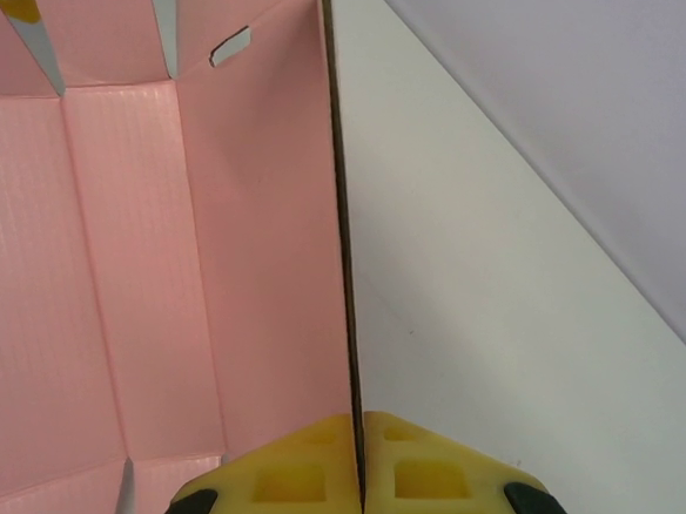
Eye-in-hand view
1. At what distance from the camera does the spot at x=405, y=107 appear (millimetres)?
422 millimetres
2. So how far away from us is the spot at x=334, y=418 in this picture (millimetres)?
88 millimetres
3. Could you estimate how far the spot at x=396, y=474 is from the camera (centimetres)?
7.0 centimetres
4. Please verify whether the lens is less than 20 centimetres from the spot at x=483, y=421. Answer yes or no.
no
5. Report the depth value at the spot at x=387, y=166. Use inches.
14.7 inches
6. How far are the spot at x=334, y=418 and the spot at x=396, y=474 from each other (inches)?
0.8 inches
